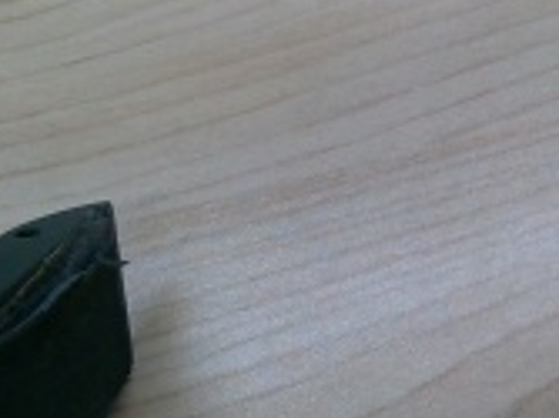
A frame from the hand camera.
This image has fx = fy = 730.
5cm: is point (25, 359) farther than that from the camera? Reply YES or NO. YES
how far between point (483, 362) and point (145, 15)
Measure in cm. 8.0cm
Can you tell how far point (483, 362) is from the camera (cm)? 9.4cm
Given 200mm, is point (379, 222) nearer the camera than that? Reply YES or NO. YES
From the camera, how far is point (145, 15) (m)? 0.128m
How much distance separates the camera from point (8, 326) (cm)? 7.1cm
